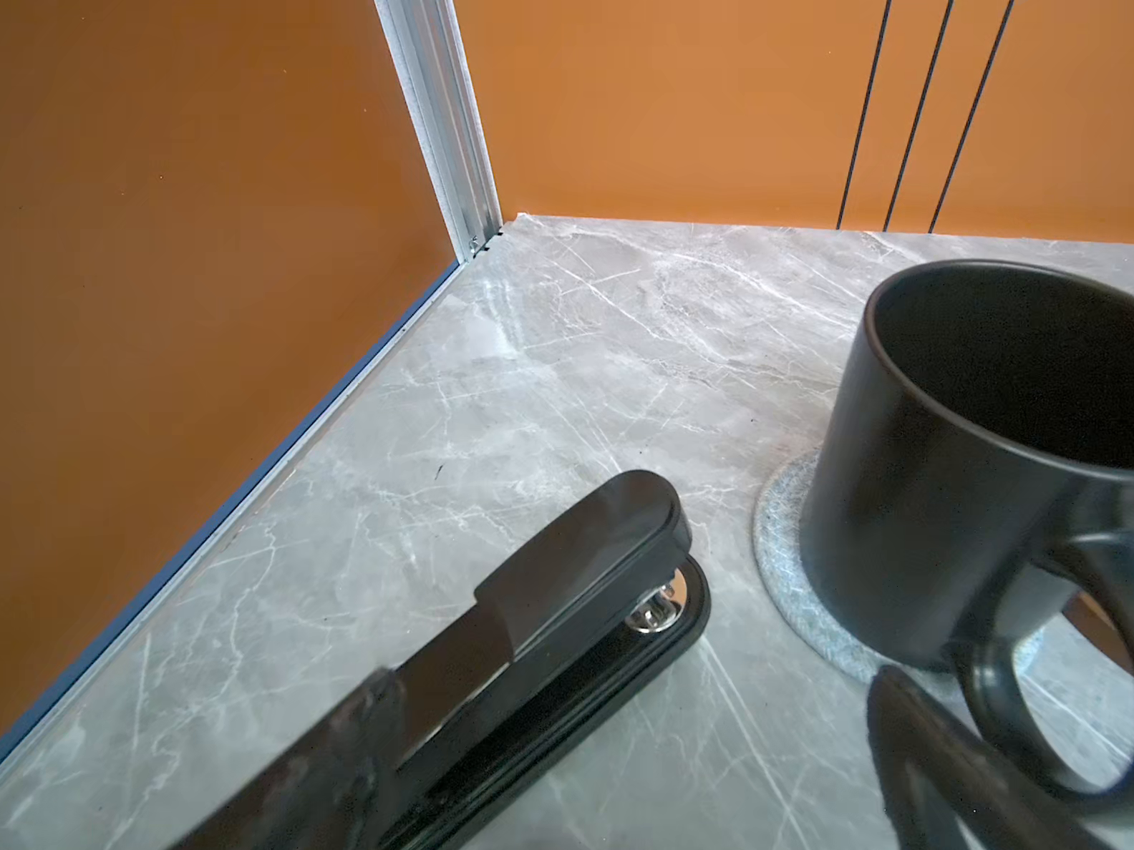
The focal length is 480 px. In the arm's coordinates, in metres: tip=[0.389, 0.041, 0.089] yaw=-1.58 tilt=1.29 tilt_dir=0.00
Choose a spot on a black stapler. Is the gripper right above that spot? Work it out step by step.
Black stapler: pixel (561, 588)
Going straight down, the gripper lands at: (642, 800)
Error right in the picture ≈ -0.019 m
Error up in the picture ≈ 0.033 m
Picture right, in the arm's axes = (cos(yaw), sin(yaw)) = (cos(-1.58), sin(-1.58)) = (-0.009, -1.000)
Picture up, in the arm's axes = (-sin(yaw), cos(yaw)) = (1.000, -0.009)
Move = error right × picture right + error up × picture up = -0.019 × (-0.009, -1.000) + 0.033 × (1.000, -0.009) = (0.033, 0.019) m
Goal = tip + move = (0.389, 0.041) + (0.033, 0.019) = (0.422, 0.060) m
Distance to move = √(0.033² + 0.019²) = 0.038 m
Lined up (within 0.02 m)? 0.038 ≥ 0.02, so no
